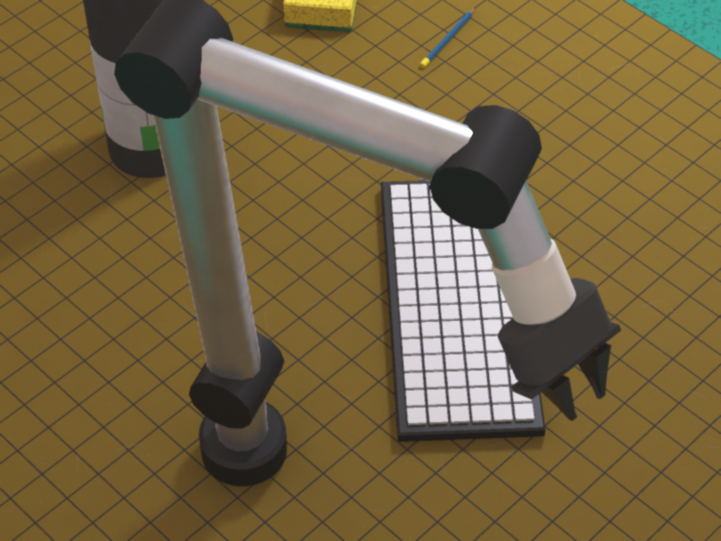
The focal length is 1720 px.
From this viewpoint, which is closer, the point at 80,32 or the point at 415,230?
the point at 415,230

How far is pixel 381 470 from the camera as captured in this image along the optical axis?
1501 mm

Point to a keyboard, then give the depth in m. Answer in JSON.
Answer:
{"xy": [447, 327], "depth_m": 1.578}

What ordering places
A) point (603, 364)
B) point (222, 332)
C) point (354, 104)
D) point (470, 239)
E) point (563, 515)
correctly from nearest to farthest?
point (354, 104)
point (603, 364)
point (222, 332)
point (563, 515)
point (470, 239)

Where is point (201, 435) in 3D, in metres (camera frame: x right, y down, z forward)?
(-0.137, 0.142, 1.485)

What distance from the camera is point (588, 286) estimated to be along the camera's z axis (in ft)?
3.994

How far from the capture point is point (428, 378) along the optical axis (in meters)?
1.542

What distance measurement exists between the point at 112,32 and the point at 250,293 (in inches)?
10.82

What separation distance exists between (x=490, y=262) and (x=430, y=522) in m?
0.281

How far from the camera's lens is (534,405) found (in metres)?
1.527

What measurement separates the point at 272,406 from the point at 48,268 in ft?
0.950

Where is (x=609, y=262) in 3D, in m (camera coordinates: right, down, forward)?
(0.239, -0.007, 1.649)

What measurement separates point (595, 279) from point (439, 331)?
169 millimetres

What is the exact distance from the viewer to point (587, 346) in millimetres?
1218

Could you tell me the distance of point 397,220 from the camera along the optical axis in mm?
1661

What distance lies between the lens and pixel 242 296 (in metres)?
1.331

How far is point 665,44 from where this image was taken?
1841 mm

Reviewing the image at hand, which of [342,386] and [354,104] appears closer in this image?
[354,104]
